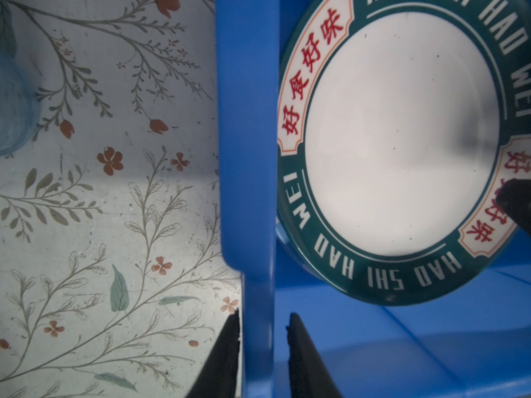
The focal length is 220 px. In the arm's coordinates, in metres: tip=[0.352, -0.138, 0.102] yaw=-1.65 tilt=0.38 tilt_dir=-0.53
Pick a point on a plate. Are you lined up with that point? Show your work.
Plate: pixel (417, 108)
Spot straight below the gripper: (260, 328)
Error right in the image ≈ 0.117 m
Error up in the image ≈ 0.101 m
Image right, in the arm's axes = (cos(yaw), sin(yaw)) = (cos(-1.65), sin(-1.65)) = (-0.079, -0.997)
Image up, in the arm's axes = (-sin(yaw), cos(yaw)) = (0.997, -0.079)
Move = error right × image right + error up × image up = 0.117 × (-0.079, -0.997) + 0.101 × (0.997, -0.079) = (0.091, -0.125) m
Target = tip + move = (0.352, -0.138) + (0.091, -0.125) = (0.443, -0.263) m
Length of the move = √(0.091² + (-0.125)²) = 0.155 m
Lined up (within 0.02 m)? 0.155 ≥ 0.02, so no
